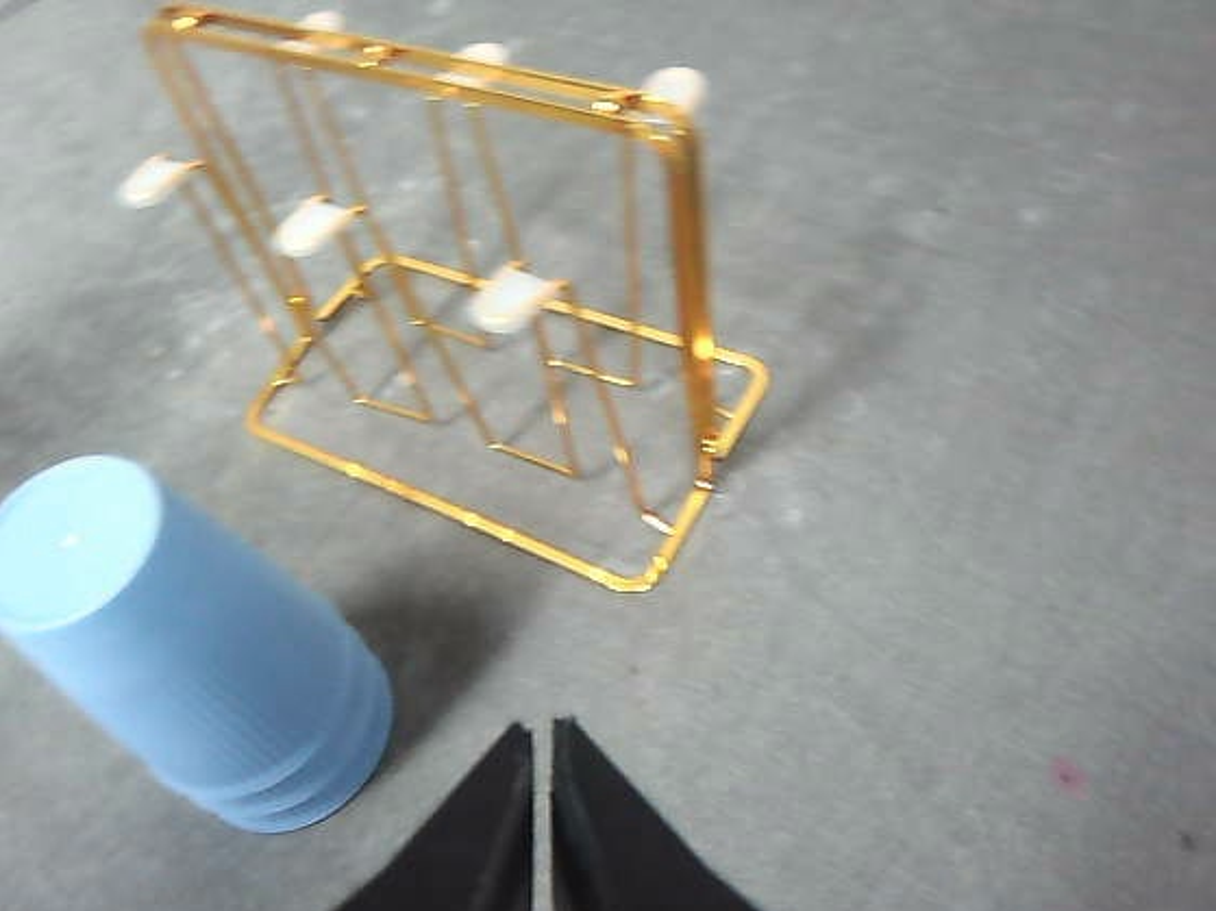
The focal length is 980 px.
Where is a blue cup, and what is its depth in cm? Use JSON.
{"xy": [207, 662], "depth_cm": 29.4}
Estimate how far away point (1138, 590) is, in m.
0.353
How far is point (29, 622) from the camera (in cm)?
26.2
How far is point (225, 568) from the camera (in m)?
0.298
